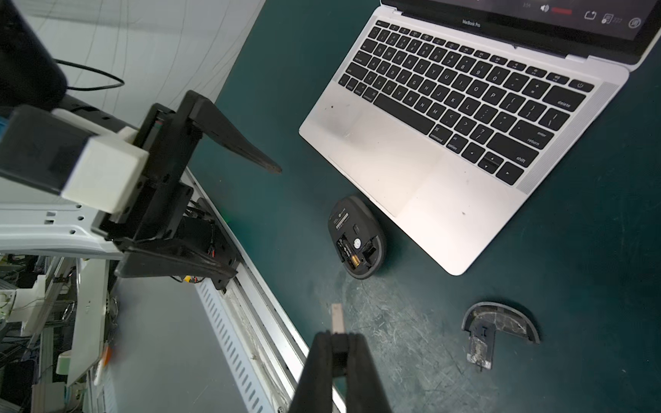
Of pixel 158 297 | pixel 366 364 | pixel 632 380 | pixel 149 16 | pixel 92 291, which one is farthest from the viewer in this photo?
pixel 92 291

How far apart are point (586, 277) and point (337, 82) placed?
0.36 m

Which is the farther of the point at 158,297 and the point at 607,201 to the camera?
the point at 158,297

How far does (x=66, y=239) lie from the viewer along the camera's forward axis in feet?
1.11

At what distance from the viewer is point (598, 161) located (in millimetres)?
210

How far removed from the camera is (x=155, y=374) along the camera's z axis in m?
0.49

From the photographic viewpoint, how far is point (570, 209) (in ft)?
0.70

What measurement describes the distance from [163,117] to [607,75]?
1.192ft

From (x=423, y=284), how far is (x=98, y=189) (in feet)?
0.86

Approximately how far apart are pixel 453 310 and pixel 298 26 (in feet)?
1.72

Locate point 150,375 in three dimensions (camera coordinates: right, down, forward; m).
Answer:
(-0.348, 0.304, 0.500)

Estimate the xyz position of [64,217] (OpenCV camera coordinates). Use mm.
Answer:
(-338, 13, 328)

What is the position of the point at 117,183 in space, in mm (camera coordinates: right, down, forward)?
(-105, -11, 127)

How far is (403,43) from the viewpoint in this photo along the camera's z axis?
34.1 centimetres

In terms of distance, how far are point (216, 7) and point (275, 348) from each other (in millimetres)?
625

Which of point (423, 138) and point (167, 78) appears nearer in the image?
point (423, 138)

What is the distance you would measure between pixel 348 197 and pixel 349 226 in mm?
36

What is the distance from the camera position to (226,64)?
61.4cm

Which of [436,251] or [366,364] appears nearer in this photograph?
[366,364]

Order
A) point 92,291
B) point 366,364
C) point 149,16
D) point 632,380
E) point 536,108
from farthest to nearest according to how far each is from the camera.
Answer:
1. point 92,291
2. point 149,16
3. point 536,108
4. point 632,380
5. point 366,364

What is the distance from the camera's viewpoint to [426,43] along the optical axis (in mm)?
320

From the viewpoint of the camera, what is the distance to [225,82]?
62.8 centimetres

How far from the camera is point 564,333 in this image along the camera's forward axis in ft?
0.65
